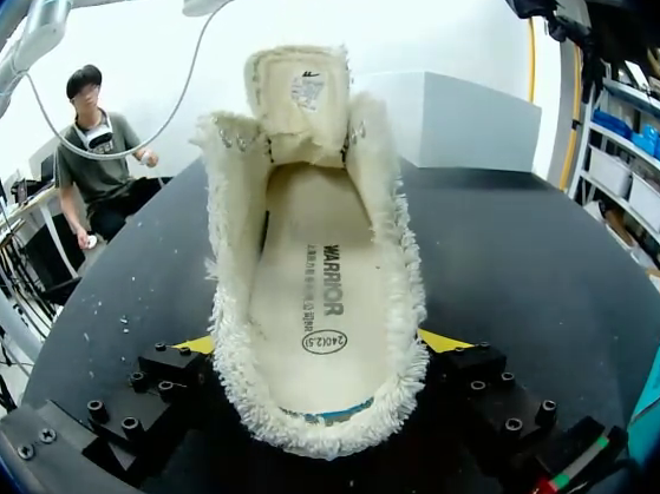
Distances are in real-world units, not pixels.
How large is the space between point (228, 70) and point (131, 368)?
1483 mm

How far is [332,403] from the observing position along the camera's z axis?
0.07m

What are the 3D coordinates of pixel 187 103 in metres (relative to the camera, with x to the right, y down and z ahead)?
(-0.831, -0.843, 1.109)

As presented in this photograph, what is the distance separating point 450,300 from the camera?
0.14 metres

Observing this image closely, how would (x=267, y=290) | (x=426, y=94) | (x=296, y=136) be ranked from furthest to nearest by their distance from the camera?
1. (x=426, y=94)
2. (x=296, y=136)
3. (x=267, y=290)

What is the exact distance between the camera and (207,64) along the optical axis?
1000 millimetres

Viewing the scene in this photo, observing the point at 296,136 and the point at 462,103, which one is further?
the point at 462,103

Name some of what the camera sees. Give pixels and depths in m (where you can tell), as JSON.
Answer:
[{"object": "cream tongue", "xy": [298, 90]}, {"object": "pale printed insole", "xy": [322, 285], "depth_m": 0.116}]

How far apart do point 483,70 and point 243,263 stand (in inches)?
60.77

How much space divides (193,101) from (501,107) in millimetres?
1488

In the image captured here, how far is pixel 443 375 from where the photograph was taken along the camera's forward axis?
0.07m

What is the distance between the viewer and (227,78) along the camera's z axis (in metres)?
1.07

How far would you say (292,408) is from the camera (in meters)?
0.07

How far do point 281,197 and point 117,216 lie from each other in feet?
3.79

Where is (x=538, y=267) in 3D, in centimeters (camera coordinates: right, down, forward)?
(17.3, 1.7, 15.3)

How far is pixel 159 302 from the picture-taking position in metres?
0.13

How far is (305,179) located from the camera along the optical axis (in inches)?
6.10

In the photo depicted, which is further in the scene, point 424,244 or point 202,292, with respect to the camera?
point 424,244
